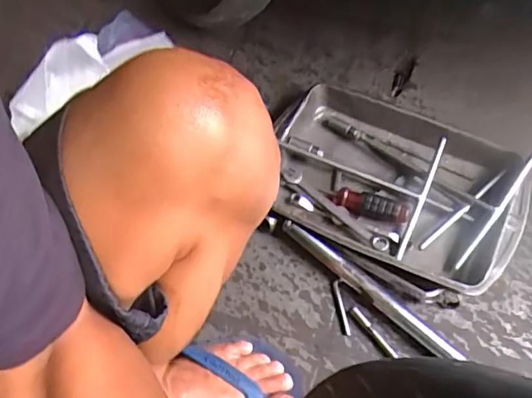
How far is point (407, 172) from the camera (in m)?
0.721
